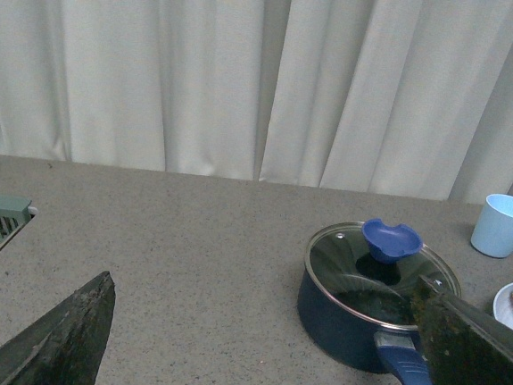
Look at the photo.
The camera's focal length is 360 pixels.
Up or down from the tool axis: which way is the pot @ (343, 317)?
To aim directly at the pot @ (343, 317), the end effector must shift, in its own frame, down.
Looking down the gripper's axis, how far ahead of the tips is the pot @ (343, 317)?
Estimated 0.185 m.
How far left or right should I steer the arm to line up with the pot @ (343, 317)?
0.108 m to the right to line up with the pot @ (343, 317).
